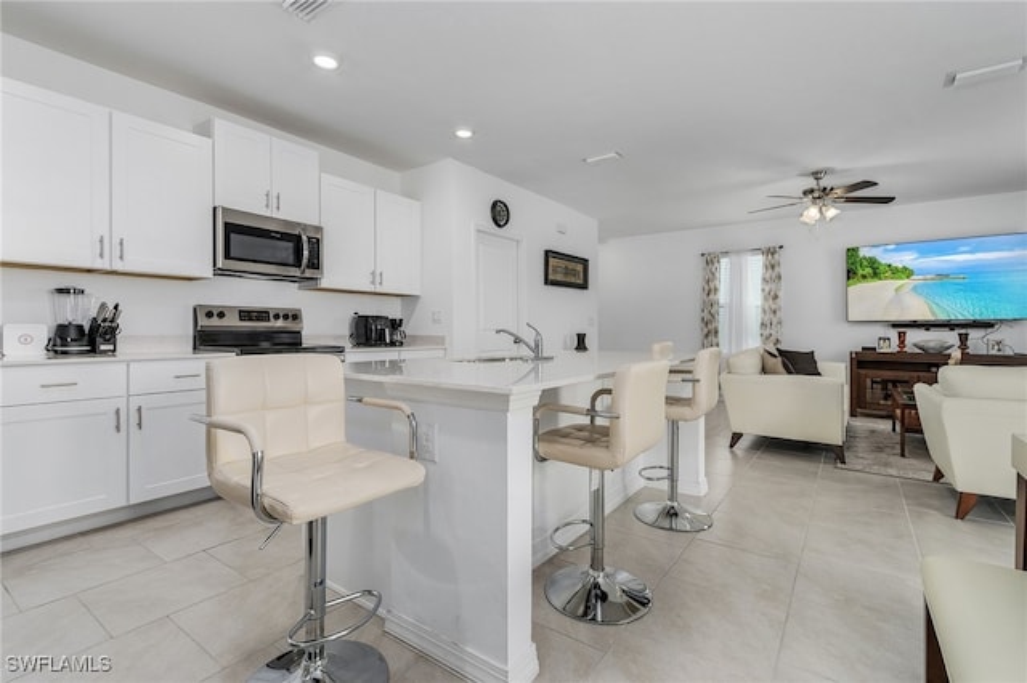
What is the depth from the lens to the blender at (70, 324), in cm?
262.5
